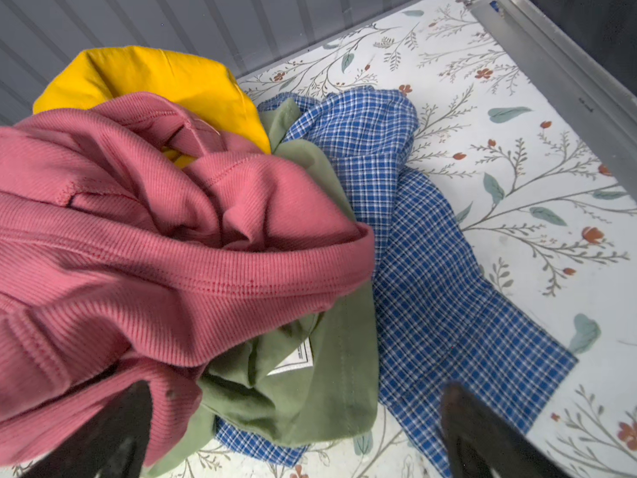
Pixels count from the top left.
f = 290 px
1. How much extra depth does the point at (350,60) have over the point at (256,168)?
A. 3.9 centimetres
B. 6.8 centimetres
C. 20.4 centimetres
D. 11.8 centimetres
C. 20.4 centimetres
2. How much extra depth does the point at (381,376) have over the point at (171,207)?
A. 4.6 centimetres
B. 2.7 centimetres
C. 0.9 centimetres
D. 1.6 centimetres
B. 2.7 centimetres
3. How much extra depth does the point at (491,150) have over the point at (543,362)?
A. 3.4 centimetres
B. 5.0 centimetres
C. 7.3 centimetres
C. 7.3 centimetres
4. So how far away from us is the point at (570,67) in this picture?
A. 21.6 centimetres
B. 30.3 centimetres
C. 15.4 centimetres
B. 30.3 centimetres
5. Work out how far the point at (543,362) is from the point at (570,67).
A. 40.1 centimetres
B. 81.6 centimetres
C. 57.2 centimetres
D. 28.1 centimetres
D. 28.1 centimetres
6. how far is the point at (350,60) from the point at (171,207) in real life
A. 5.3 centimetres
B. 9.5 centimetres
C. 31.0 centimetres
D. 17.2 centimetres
C. 31.0 centimetres
